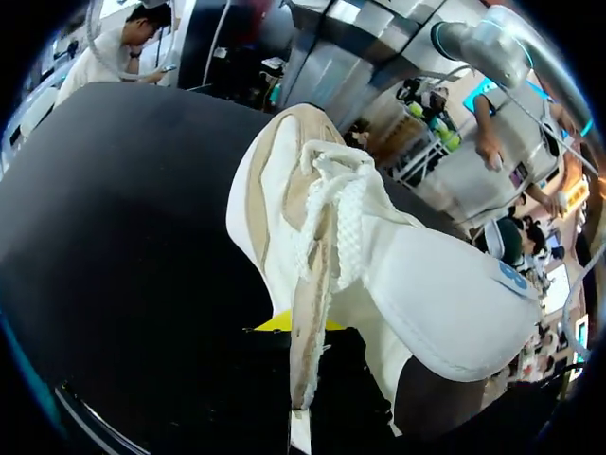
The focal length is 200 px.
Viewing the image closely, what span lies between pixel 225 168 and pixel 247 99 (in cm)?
171.8

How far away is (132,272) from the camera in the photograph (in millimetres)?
162

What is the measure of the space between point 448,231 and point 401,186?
0.708ft

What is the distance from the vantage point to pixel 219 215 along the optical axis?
0.239 meters

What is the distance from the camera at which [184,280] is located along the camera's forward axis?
18.7cm

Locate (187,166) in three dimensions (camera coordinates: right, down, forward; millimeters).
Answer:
(-170, -98, 252)

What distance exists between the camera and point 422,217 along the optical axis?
439 millimetres

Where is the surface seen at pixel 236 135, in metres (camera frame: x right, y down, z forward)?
(-0.118, -0.176, 0.320)

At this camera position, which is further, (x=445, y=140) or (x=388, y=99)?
(x=388, y=99)

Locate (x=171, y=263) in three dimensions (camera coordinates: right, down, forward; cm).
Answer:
(-14.4, 3.5, 18.8)

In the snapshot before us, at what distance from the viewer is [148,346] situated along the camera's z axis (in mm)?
136

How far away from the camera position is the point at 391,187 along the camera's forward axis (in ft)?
1.426

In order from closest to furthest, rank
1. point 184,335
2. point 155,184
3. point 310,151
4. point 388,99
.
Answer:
point 310,151 < point 184,335 < point 155,184 < point 388,99

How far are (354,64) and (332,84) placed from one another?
4.15 inches

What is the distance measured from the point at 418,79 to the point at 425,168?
3.540ft

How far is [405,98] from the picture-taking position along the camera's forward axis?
1590mm

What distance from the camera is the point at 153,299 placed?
0.163m

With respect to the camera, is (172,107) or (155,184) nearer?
(155,184)

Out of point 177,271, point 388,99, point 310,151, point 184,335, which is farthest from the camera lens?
point 388,99

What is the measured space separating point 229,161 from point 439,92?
2343 millimetres

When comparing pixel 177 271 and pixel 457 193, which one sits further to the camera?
pixel 457 193

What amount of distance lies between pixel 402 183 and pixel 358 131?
32.09 inches

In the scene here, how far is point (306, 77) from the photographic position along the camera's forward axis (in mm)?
540
